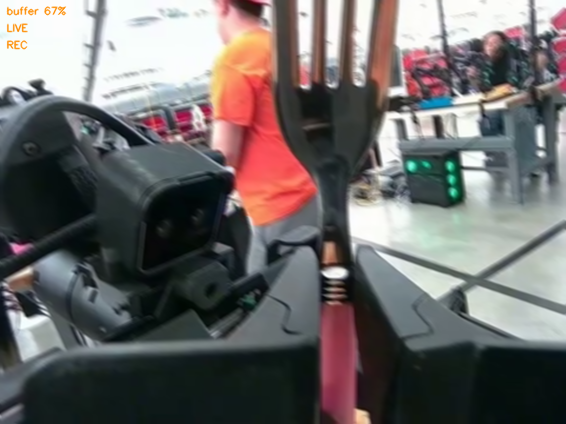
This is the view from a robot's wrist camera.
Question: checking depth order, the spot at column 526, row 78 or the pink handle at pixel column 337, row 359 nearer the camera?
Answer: the pink handle at pixel column 337, row 359

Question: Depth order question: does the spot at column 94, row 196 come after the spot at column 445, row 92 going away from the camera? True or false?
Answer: false

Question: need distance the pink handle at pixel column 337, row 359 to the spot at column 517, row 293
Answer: 2.26m

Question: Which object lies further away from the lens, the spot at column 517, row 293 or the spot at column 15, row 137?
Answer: the spot at column 517, row 293

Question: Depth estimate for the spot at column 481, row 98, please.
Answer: 3.07m

